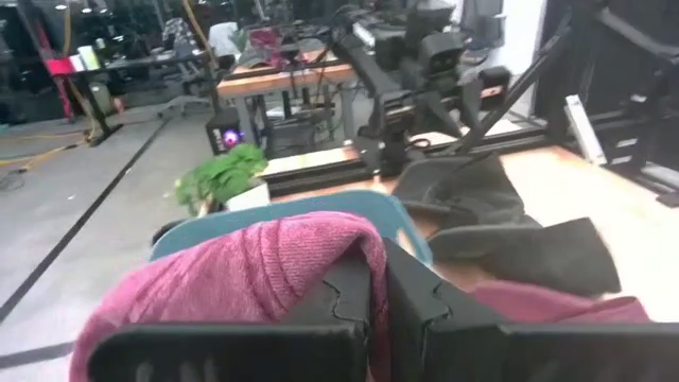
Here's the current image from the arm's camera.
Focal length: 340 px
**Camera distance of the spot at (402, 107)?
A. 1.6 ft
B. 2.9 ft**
A

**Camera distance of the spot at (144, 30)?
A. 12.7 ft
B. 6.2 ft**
A

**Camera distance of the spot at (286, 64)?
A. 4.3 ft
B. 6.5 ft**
B

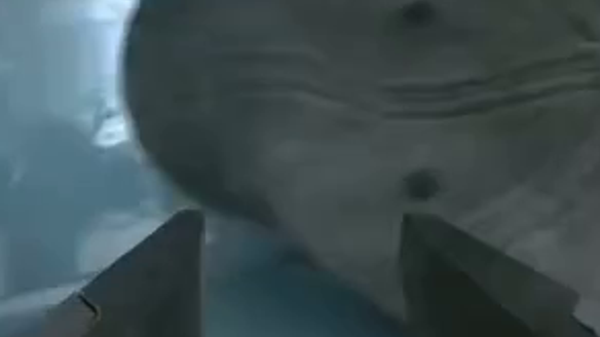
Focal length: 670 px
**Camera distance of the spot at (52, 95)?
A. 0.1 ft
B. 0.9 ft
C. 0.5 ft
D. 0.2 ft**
B

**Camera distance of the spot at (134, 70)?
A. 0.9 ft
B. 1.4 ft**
A

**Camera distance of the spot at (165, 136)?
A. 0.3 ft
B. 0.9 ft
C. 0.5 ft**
B

